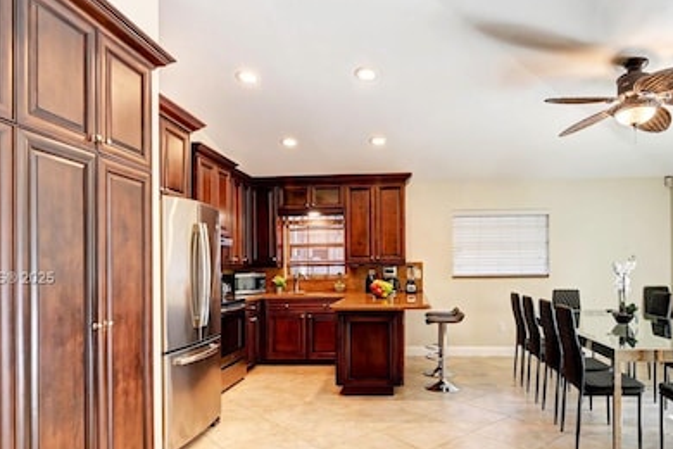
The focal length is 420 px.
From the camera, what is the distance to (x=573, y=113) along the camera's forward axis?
4.21 meters

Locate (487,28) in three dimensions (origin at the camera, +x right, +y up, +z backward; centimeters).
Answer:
(112, 139, -314)

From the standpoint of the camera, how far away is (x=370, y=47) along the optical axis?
11.7 feet

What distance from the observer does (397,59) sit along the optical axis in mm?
3703

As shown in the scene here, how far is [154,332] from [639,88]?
3385mm

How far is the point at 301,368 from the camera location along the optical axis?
17.3ft

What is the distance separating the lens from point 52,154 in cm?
195

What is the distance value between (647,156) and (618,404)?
4.01 m

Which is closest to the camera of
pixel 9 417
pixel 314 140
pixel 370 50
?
pixel 9 417

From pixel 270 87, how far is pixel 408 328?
3.63 metres

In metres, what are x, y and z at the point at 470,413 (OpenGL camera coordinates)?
(1.16, -1.62, -3.32)

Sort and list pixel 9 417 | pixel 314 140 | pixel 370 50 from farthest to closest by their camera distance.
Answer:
pixel 314 140
pixel 370 50
pixel 9 417

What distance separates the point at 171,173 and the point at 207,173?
3.82 feet

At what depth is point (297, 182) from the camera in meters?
6.04

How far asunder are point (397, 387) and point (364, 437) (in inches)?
52.1

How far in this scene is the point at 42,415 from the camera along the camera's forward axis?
177 centimetres

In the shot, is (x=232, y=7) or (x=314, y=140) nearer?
(x=232, y=7)

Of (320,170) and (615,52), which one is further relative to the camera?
(320,170)

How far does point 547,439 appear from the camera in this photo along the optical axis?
8.95 ft

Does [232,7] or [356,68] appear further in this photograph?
[356,68]

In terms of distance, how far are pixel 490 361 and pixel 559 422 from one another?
7.26 feet

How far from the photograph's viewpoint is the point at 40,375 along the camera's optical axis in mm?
1797

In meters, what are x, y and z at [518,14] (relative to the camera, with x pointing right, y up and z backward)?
(1.25, 1.39, -2.91)
